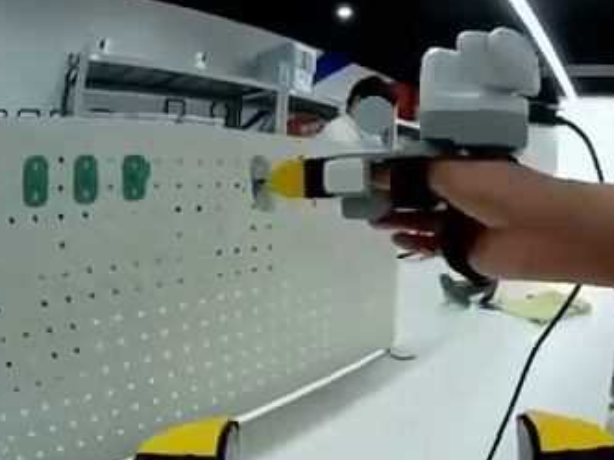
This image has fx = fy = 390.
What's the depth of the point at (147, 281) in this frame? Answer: Close to 38.5 centimeters.
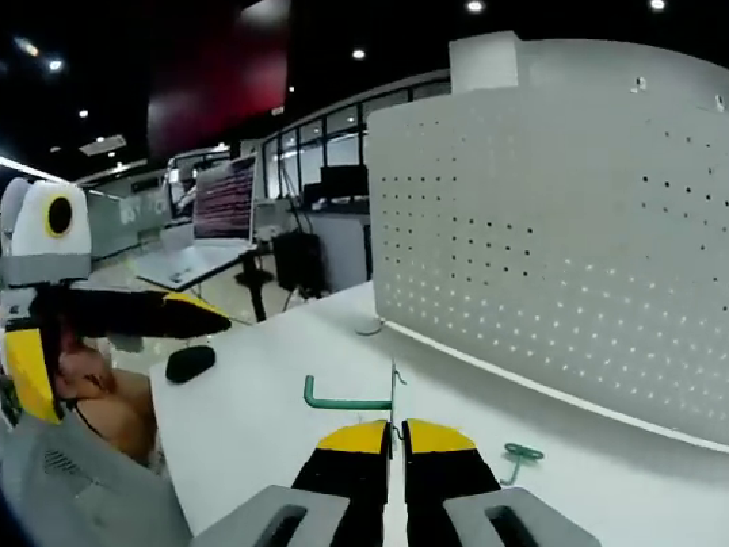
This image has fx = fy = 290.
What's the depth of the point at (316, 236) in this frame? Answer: Close to 260.7 centimeters.
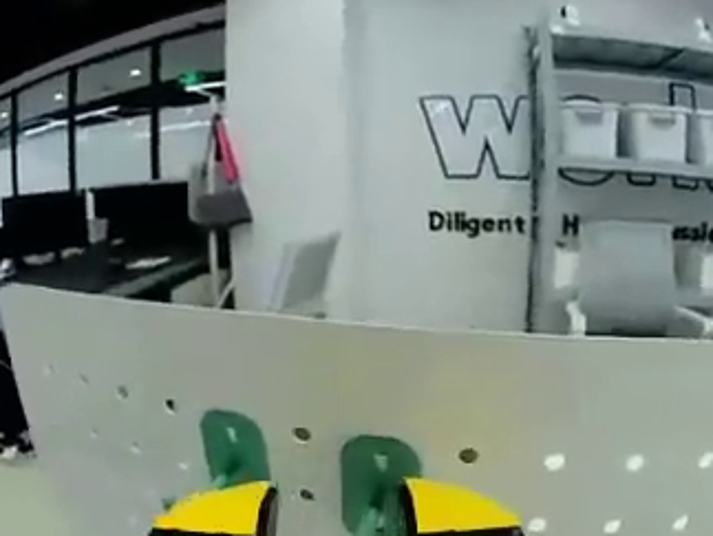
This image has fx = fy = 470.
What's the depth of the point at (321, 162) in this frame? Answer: Close to 235.9 centimeters.
